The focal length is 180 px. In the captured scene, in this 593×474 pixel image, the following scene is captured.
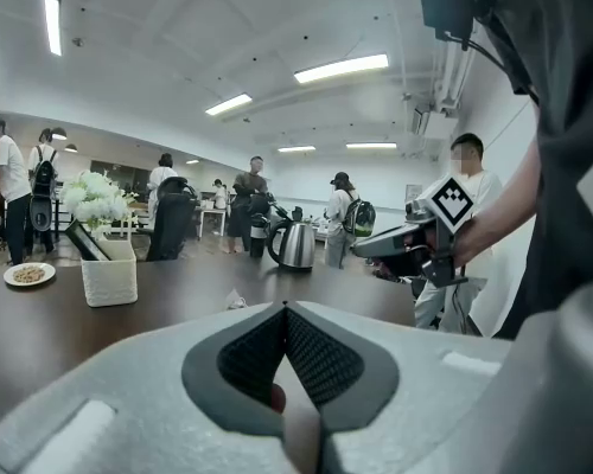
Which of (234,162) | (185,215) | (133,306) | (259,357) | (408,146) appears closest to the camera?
(259,357)

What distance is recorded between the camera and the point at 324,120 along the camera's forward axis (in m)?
3.913

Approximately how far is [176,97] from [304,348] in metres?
5.298

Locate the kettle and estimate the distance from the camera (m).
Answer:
(294, 243), 0.756 m

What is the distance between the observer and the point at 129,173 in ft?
10.647

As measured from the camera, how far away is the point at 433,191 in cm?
21.3

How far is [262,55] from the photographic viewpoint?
6.892 feet

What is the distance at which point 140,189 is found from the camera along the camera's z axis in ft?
11.607

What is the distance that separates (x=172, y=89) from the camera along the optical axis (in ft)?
9.126

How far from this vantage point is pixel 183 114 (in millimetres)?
3344

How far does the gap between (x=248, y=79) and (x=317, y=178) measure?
3510mm

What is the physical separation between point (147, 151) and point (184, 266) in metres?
4.921

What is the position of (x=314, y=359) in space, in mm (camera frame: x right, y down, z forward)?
(10, 63, 84)

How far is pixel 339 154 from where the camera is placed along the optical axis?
5333 mm

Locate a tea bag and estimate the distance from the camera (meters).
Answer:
(234, 300), 0.416 meters

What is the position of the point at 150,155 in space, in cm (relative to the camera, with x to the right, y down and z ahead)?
(-377.2, -200.8, 348.0)

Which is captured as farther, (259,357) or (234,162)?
(234,162)

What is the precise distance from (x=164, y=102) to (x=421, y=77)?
5.213m
